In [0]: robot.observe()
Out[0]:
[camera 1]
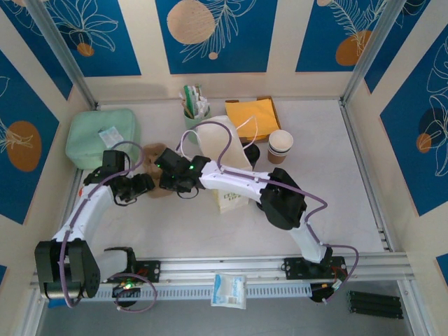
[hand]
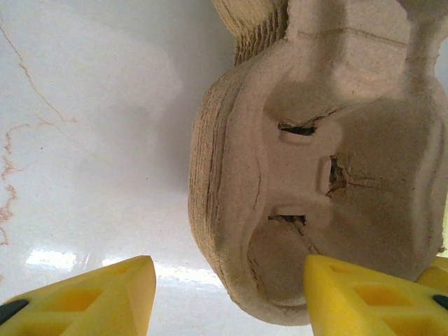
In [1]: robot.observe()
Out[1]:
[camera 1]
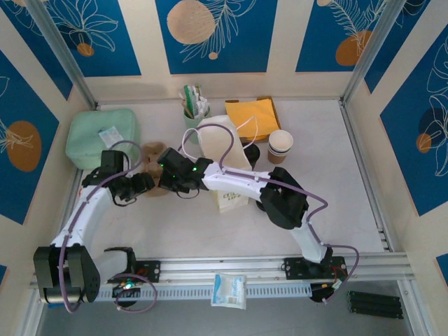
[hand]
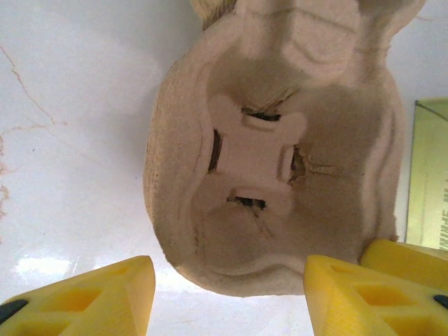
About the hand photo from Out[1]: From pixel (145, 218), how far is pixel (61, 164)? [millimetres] approx. 57mm
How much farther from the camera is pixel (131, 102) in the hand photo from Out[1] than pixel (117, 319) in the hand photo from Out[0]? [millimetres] 95mm
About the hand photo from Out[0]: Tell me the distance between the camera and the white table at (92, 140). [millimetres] approx. 145mm
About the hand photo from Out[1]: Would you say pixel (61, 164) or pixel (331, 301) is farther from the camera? pixel (61, 164)
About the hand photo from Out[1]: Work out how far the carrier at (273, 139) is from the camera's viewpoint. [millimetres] approx. 149mm
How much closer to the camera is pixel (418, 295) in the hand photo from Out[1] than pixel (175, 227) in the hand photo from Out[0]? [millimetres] 105mm
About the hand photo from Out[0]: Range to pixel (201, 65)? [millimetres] approx. 159mm
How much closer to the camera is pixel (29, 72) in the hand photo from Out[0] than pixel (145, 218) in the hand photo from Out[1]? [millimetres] 40mm
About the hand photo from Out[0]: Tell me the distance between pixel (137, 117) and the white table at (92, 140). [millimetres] approx. 27mm
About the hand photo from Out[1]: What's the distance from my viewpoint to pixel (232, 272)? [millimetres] approx. 109mm
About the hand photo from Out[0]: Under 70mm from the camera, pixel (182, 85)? no
